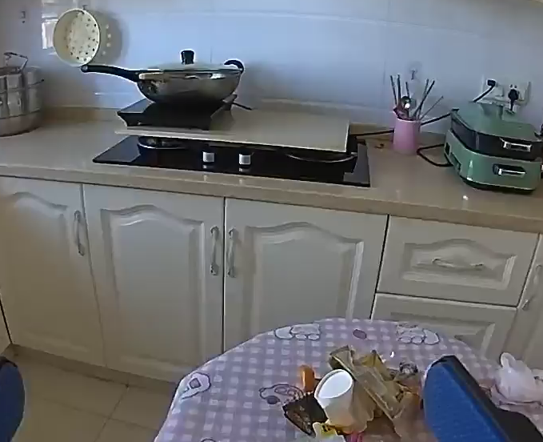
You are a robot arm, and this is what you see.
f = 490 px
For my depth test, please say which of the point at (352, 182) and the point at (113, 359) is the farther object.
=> the point at (113, 359)
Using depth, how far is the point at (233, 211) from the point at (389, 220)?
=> 0.4 m
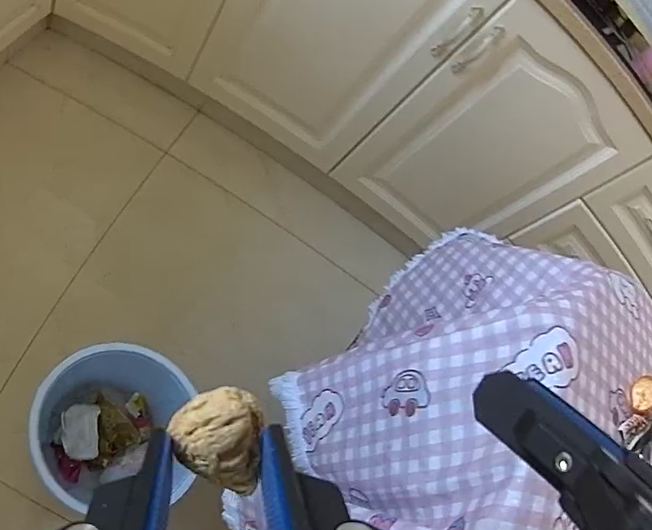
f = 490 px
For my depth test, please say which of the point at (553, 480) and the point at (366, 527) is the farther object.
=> the point at (553, 480)
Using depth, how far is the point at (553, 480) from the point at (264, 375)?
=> 0.9 m
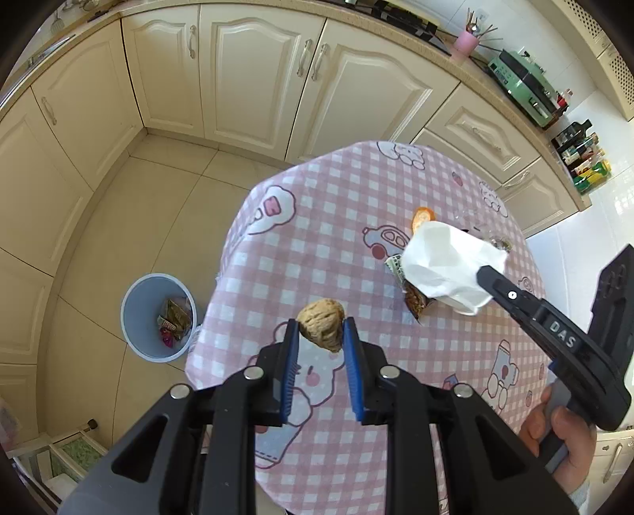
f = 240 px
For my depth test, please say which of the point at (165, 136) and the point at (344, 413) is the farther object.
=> the point at (165, 136)
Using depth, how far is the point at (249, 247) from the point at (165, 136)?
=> 1.2 m
